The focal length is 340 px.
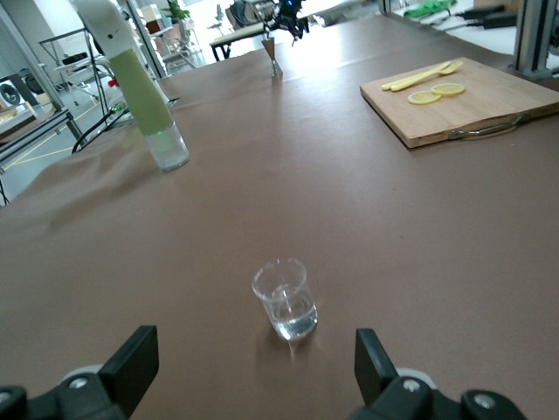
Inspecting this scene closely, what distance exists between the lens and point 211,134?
83.8cm

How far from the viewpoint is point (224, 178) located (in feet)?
2.02

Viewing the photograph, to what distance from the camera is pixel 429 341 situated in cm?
27.3

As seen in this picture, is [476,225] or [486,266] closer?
[486,266]

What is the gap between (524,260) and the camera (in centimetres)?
31.1

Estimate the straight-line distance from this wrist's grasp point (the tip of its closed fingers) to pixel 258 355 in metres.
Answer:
0.16

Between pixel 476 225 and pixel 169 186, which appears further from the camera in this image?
pixel 169 186

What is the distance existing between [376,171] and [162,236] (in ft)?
1.10

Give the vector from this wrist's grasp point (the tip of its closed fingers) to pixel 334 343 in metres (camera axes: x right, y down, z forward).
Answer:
(0.057, 0.055, 0.130)

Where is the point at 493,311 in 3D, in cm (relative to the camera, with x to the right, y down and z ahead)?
(17.7, 8.4, 27.9)

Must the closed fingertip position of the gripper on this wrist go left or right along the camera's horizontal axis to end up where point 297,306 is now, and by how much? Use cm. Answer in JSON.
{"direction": "right", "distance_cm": 2.5}

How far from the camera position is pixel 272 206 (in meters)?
0.50

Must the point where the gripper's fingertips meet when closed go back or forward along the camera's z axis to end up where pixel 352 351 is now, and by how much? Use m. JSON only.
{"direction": "forward", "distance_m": 0.120}

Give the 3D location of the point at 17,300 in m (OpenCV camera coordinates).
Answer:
(-0.376, 0.126, 0.475)

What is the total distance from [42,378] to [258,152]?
1.563ft

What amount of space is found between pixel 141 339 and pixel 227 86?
120.3 centimetres

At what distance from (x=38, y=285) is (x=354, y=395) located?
476mm

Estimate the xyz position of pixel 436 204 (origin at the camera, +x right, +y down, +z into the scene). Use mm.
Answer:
(187, -9, 408)

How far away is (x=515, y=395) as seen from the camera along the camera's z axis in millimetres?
228

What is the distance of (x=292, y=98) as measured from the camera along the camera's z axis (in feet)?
2.94

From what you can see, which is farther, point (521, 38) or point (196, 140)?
point (196, 140)

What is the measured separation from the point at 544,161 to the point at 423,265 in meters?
0.23

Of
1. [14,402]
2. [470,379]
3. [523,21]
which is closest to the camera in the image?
[14,402]

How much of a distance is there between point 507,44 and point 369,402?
984 millimetres

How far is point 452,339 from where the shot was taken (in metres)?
0.27

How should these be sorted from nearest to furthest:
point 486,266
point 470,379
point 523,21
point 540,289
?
point 470,379 → point 540,289 → point 486,266 → point 523,21

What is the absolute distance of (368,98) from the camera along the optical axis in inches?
28.36
